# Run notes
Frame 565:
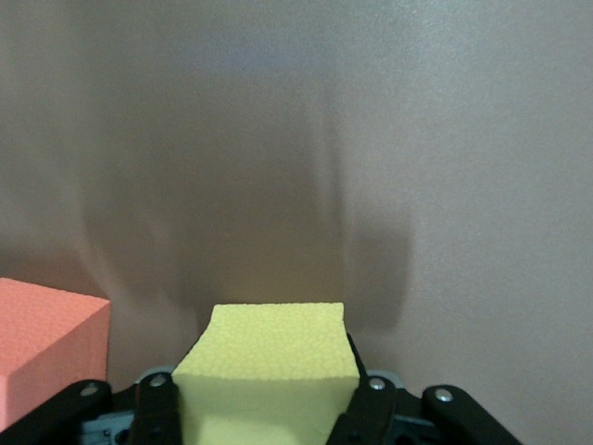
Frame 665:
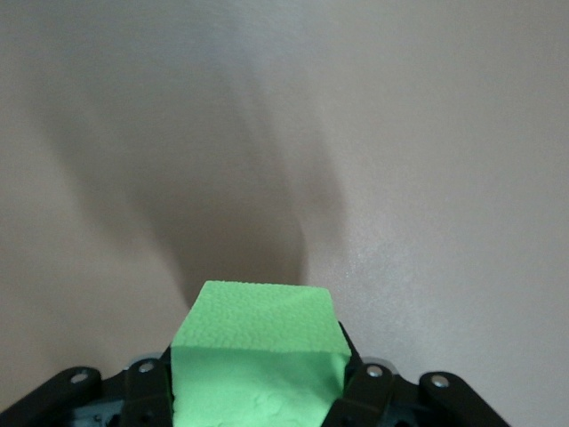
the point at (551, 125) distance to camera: 182mm
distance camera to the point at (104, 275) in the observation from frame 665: 203mm
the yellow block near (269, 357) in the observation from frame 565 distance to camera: 123mm
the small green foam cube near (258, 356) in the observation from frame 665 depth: 113mm
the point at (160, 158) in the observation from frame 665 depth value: 188mm
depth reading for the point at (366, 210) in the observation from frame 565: 151mm
